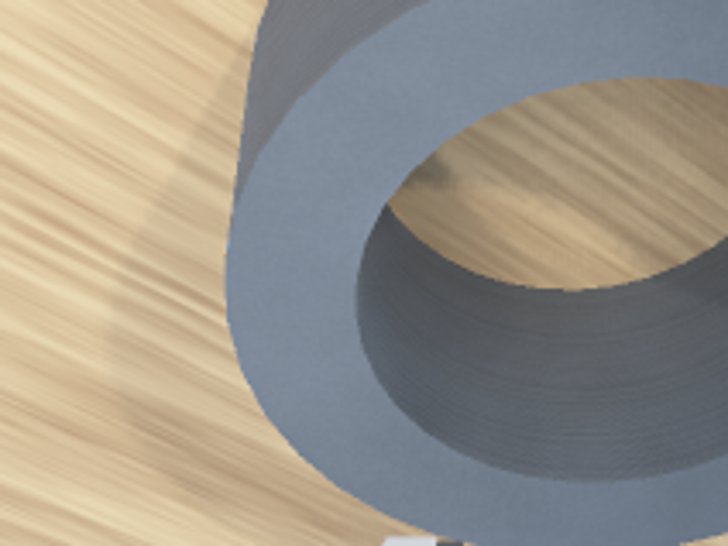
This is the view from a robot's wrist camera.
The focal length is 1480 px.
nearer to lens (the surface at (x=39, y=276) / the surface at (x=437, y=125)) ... The surface at (x=437, y=125).
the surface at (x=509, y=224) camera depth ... 262 mm.
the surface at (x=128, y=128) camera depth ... 251 mm.
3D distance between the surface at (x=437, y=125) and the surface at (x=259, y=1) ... 56 mm.
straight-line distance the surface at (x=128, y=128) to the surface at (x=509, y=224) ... 67 mm.
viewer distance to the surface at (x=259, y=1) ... 235 mm.
